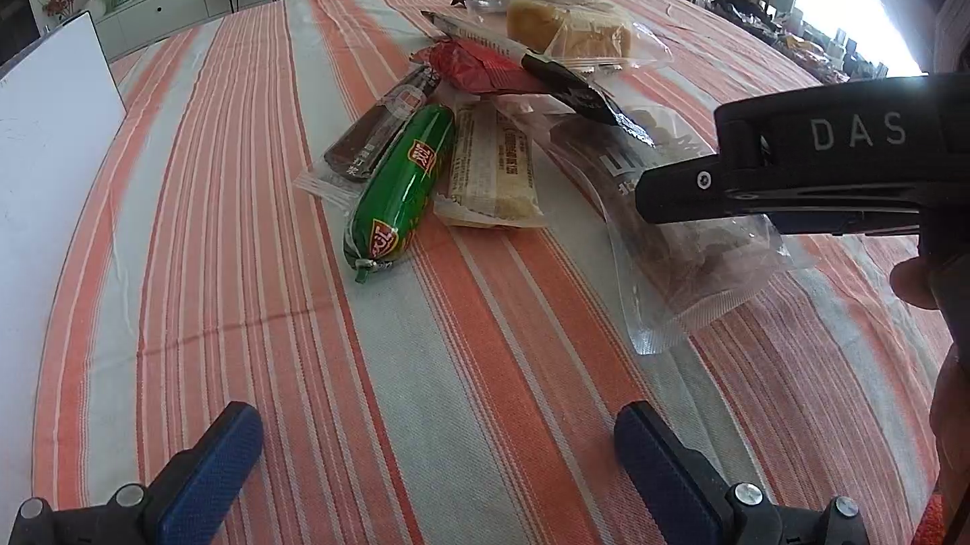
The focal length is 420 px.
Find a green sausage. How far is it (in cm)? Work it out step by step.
Location: (390, 207)
Edges: (370, 178), (425, 205)
Span in pixels = sqrt((425 - 370)^2 + (205 - 178)^2) = 61 px
Real span ≈ 2.2 cm
Depth = focal length * real span / span in pixels = 420 * 2.2 / 61 = 15.1 cm
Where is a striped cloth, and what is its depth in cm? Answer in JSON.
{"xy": [436, 526], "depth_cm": 9.7}
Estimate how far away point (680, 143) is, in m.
0.160
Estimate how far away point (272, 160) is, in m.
0.191
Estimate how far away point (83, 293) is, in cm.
14.2
